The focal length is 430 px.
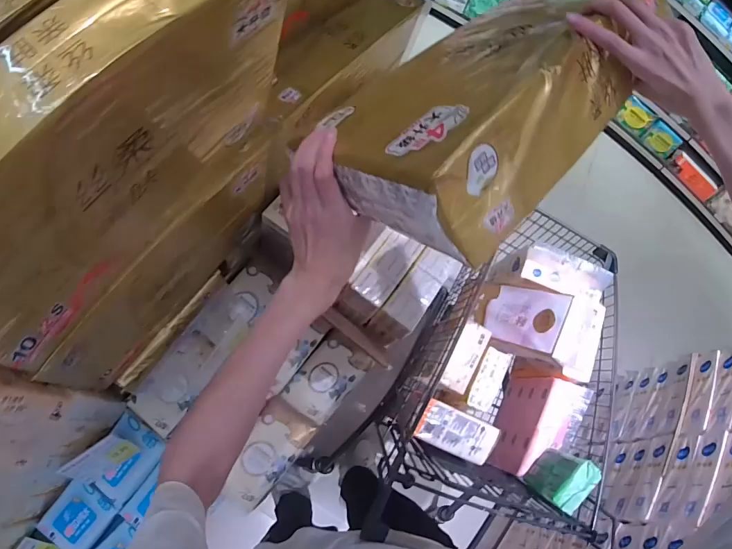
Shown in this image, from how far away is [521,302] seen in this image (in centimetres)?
99.6

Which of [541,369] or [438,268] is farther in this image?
[541,369]

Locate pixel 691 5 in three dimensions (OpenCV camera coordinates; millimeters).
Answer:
(1716, -1316, 1372)

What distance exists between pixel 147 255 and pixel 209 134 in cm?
15.9

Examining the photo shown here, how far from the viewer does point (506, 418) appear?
42.51 inches

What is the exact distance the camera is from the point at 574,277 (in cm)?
99.9

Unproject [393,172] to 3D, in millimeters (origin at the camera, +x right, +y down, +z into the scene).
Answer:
(19, -68, 281)

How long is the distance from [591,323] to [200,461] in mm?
927

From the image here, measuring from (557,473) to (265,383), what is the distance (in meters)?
0.693

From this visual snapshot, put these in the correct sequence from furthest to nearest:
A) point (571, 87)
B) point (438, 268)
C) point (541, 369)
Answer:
1. point (541, 369)
2. point (438, 268)
3. point (571, 87)

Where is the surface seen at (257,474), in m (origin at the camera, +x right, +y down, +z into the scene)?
(-0.187, 0.356, 0.678)

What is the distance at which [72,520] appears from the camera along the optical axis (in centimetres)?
54.3

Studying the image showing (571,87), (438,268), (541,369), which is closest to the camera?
(571,87)

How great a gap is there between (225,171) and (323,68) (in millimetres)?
226

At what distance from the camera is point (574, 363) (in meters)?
0.885

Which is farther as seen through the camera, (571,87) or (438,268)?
(438,268)

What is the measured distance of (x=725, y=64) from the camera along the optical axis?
1.577 metres

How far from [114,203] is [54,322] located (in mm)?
136

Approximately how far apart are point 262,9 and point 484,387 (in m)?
0.881

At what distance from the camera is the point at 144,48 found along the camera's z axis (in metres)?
0.209

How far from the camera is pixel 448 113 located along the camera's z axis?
289 millimetres

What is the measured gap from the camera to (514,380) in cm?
110.2
